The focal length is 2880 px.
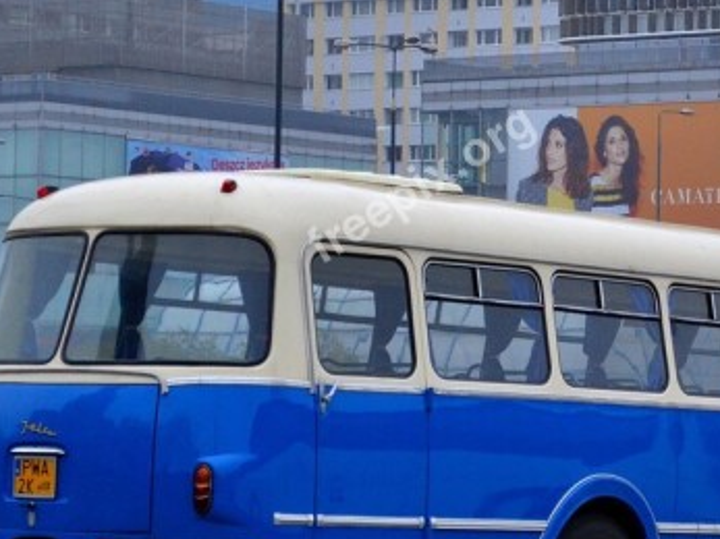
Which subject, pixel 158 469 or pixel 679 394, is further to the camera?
pixel 679 394

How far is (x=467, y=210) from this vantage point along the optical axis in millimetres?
15839

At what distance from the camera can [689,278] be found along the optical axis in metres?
17.1

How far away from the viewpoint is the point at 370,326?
1509 cm

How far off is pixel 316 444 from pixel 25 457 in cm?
149

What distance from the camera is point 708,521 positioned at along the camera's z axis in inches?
665

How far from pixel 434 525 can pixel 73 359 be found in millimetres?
2076

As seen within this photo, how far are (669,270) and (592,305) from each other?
75 centimetres

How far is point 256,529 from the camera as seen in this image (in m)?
14.2

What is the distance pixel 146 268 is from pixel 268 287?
2.29 feet

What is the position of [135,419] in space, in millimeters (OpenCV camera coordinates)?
(-1114, 749, 14399)

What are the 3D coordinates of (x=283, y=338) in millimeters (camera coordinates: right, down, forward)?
(-388, 351, 14593)

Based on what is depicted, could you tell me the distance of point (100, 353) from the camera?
14821 millimetres

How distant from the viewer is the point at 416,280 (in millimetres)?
15376

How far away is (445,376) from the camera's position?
15.4 m

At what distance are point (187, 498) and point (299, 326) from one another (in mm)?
1085

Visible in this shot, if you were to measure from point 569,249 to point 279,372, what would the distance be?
2478mm

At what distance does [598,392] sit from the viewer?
641 inches

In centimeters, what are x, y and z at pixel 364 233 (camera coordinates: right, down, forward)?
(2, -19, 1517)
